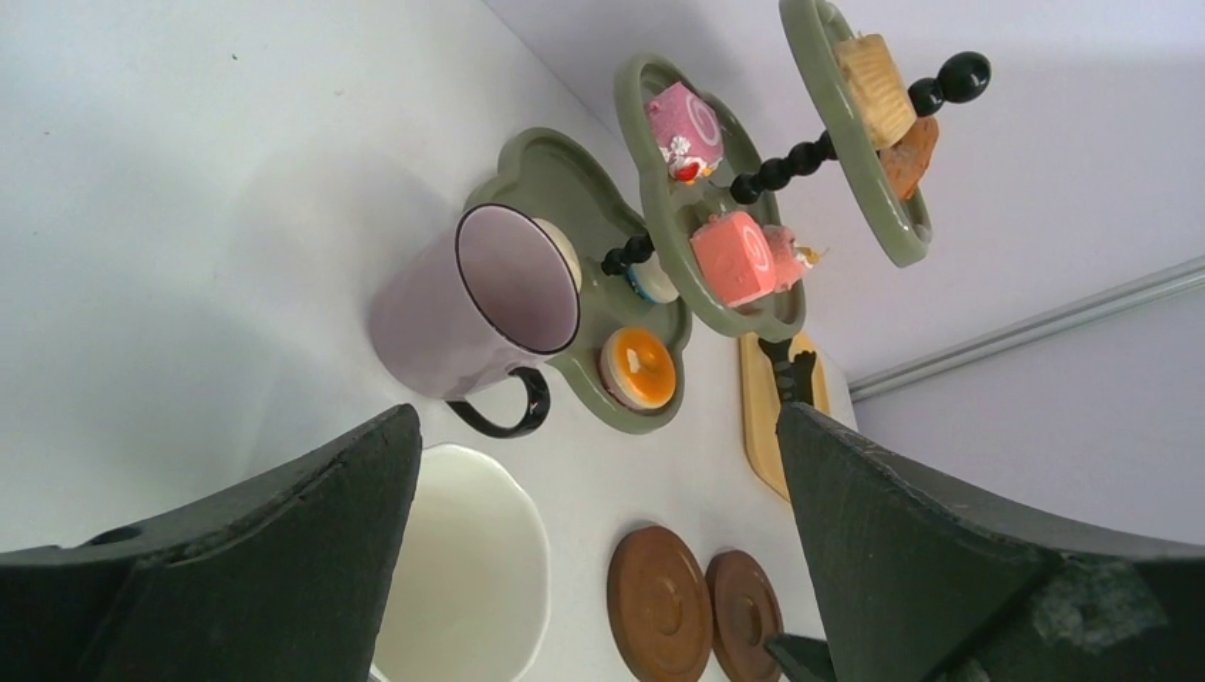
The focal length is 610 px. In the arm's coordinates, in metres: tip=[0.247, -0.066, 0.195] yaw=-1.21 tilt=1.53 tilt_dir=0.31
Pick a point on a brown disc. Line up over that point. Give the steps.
Brown disc: pixel (658, 603)
Going straight down, the gripper lands at: (254, 567)
Offset right in the image ≈ 0.268 m
Offset up in the image ≈ 0.030 m, ignoring height (the point only appears below the landing spot because of the viewpoint)
Image right, in the arm's axes = (cos(yaw), sin(yaw)) = (cos(-1.21), sin(-1.21)) = (0.353, -0.936)
Image up, in the arm's axes = (-sin(yaw), cos(yaw)) = (0.936, 0.353)
Move = offset right * image right + offset up * image up = 0.268 * (0.353, -0.936) + 0.030 * (0.936, 0.353) = (0.123, -0.240) m
Goal = tip + move = (0.247, -0.066) + (0.123, -0.240) = (0.370, -0.306) m
Distance to move = sqrt(0.123^2 + (-0.240)^2) = 0.270 m
Lined up already (within 0.02 m)? 0.270 >= 0.02, so no
